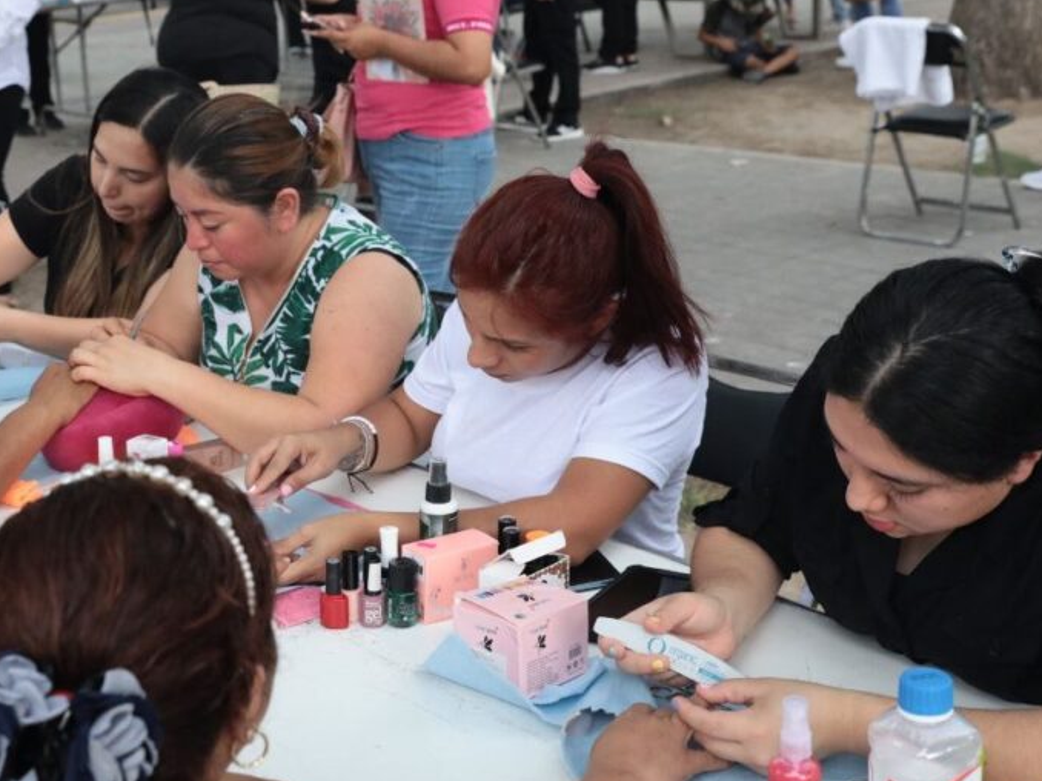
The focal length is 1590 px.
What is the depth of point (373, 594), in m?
2.164
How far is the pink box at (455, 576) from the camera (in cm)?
218.4
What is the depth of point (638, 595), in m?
2.199
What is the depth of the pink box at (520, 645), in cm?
197.6
